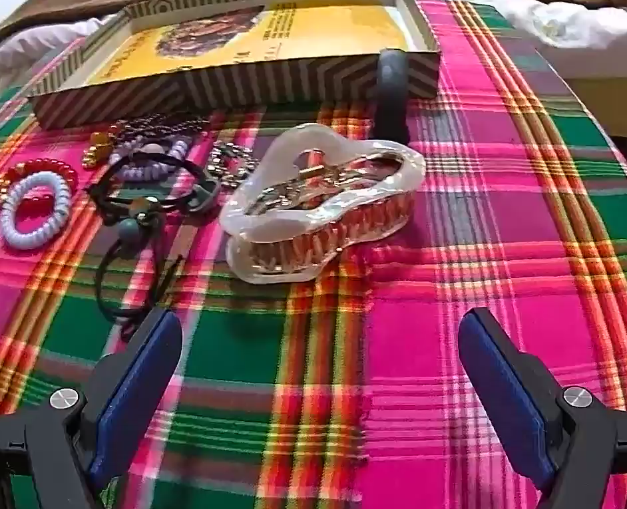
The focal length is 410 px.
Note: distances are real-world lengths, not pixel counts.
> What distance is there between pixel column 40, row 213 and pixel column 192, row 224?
About 4.5 in.
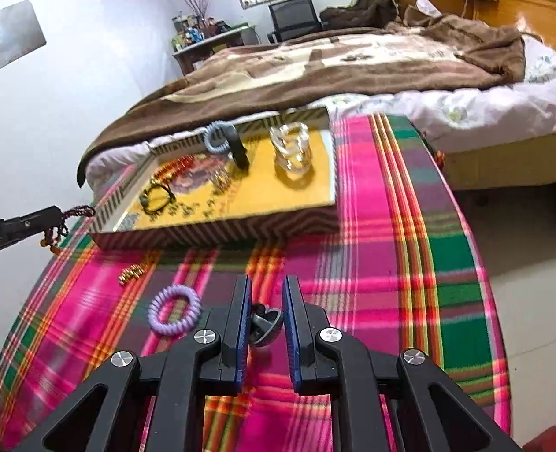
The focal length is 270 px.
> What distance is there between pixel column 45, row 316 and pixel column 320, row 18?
About 103.8 in.
